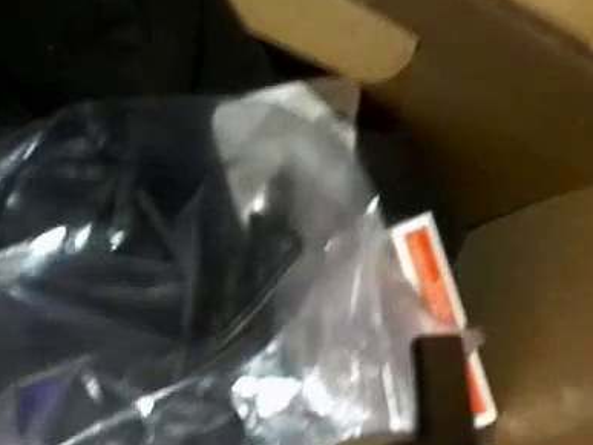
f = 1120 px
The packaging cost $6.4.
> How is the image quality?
Blurry and grainy
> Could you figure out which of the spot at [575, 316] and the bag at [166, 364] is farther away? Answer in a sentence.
It would be the spot at [575, 316].
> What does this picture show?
It shows a shiny clear plastic bag with dark contents beside brown cardboard, with a flat orange-and-white item near its edge.
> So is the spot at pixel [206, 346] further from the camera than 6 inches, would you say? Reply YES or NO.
YES.
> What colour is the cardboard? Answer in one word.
Brown
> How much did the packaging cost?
The packaging cost $6.4.
